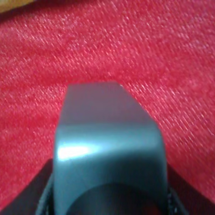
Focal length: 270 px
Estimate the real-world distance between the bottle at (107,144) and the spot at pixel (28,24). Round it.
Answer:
12 centimetres
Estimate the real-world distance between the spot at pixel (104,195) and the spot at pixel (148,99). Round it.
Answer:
11 centimetres
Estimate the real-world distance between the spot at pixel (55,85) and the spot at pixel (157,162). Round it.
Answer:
11 centimetres
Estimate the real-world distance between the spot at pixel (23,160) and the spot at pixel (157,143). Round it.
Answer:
14 centimetres
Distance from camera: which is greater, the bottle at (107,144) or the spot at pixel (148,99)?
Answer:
the spot at pixel (148,99)
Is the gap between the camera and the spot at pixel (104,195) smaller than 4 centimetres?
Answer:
no
